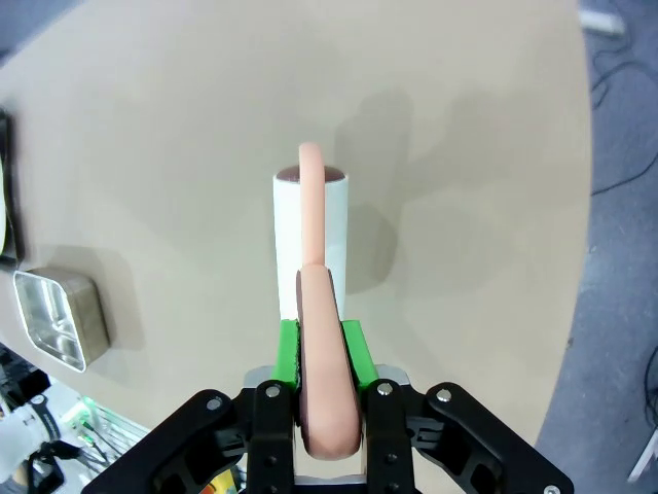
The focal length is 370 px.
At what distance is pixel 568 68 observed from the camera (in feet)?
0.68

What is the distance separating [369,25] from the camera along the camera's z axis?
0.24 metres

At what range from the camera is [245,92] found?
29.0 centimetres

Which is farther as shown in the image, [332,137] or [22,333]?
[22,333]

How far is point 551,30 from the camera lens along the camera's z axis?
7.95 inches

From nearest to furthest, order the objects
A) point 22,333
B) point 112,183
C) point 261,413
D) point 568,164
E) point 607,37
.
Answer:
1. point 261,413
2. point 568,164
3. point 112,183
4. point 22,333
5. point 607,37

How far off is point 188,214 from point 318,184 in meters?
0.21

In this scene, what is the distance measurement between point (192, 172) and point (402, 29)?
22.0 cm

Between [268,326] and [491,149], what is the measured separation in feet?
0.80

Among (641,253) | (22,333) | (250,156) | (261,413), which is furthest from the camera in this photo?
(641,253)

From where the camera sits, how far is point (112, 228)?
0.38 metres

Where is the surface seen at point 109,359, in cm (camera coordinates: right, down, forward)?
(-31.1, 14.9, 44.9)

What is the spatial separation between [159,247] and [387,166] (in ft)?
0.80

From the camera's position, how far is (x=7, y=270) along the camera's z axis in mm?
531

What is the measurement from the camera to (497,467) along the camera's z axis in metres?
0.08

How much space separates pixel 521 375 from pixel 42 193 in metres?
0.63

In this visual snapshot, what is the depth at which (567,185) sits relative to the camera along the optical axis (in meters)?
0.23

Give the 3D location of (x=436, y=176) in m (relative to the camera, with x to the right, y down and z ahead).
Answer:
(0.077, -0.056, 0.260)

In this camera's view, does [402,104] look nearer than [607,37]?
Yes

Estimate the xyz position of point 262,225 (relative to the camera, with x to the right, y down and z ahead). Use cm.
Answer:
(-5.8, -2.4, 31.5)

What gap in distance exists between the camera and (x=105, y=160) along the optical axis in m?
0.36

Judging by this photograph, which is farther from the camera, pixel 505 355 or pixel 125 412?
pixel 125 412

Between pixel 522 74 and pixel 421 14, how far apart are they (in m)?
0.09
